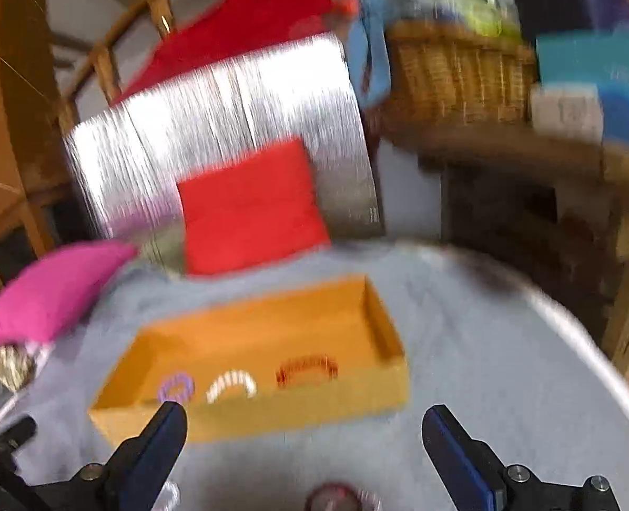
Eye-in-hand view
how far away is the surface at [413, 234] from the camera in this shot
110.9 cm.
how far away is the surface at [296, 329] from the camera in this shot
46.3 cm.
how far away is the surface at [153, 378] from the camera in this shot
41.8 cm.
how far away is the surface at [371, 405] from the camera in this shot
28.2 cm.
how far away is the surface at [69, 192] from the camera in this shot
92.5 cm.
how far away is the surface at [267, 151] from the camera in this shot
93.5 cm.
